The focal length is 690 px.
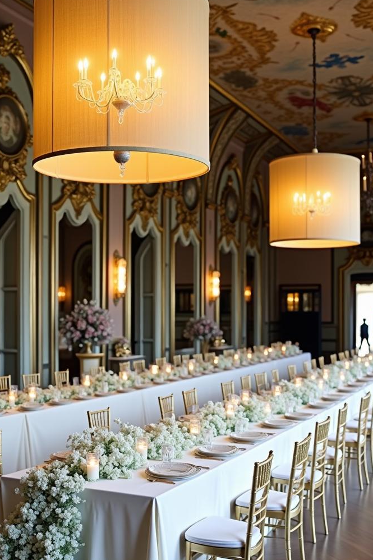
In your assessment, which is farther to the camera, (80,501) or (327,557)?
(327,557)

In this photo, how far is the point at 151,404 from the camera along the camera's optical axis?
9.50 meters

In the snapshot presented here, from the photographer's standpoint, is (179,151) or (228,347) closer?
(179,151)

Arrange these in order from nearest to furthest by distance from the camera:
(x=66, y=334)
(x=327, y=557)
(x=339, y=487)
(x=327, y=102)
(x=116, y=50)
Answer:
(x=116, y=50) → (x=327, y=557) → (x=339, y=487) → (x=66, y=334) → (x=327, y=102)

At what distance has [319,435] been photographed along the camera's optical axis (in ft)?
19.0

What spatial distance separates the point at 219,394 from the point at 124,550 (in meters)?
7.71

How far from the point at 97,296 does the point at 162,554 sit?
9229 mm

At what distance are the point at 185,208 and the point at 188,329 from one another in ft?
9.48

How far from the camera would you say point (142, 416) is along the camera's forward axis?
364 inches

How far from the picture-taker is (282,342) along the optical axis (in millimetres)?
22935

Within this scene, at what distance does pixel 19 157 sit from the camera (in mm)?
10982

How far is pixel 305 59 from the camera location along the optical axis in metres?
13.1

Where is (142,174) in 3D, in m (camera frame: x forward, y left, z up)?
(5.11, 0.33, 0.77)

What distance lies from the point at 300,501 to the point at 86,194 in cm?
845

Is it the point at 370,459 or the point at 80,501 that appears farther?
the point at 370,459

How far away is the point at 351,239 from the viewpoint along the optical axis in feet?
29.1

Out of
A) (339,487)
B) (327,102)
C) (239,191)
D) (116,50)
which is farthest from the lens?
(239,191)

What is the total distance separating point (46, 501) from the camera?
4.15 metres

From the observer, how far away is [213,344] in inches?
677

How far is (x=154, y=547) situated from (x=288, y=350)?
1233cm

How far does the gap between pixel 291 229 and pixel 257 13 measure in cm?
418

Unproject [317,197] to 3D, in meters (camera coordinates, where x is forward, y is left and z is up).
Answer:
(8.56, -1.60, 1.01)

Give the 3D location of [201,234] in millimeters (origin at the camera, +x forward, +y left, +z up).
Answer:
(17432, -364, 1131)
